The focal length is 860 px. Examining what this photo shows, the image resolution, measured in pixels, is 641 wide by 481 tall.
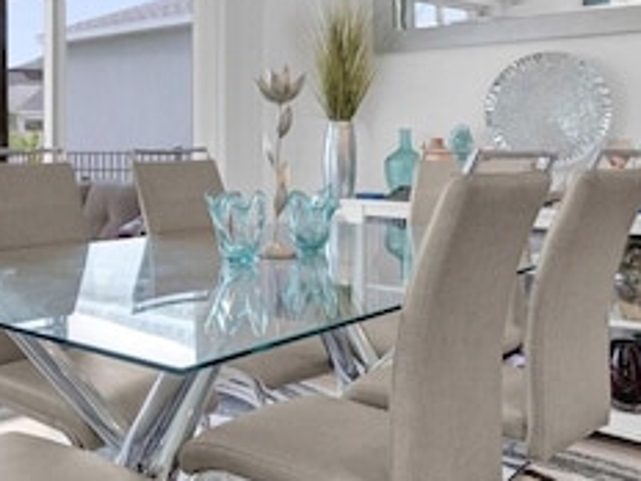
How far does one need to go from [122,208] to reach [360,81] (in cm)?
127

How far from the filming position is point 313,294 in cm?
182

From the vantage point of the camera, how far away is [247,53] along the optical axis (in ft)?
13.8

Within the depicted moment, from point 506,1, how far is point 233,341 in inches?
114

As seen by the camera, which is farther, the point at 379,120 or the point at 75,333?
the point at 379,120

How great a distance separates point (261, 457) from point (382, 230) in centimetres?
158

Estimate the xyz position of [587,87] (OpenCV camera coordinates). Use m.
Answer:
(1.01, -0.63, 3.77)

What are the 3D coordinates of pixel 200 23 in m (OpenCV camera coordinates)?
(-0.56, -1.02, 3.97)

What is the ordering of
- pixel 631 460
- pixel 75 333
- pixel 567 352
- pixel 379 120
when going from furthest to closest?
pixel 379 120 > pixel 631 460 > pixel 567 352 > pixel 75 333

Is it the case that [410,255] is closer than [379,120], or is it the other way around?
[410,255]

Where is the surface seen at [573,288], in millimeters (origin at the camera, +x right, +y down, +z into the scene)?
(484, 87, 1967)

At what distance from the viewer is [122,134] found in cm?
382

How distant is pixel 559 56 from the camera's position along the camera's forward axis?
150 inches

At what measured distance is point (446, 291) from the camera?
1.46m

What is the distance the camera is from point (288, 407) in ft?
6.16

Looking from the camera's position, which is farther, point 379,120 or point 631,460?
point 379,120

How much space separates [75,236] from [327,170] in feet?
6.14

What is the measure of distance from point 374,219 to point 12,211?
73.5 inches

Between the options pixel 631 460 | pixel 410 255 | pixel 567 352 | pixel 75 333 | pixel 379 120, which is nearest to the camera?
pixel 75 333

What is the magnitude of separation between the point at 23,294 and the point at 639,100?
2767 mm

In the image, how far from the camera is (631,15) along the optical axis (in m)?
3.64

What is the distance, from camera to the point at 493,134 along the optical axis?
12.9 ft

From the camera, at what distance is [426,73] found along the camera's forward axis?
4.12 metres
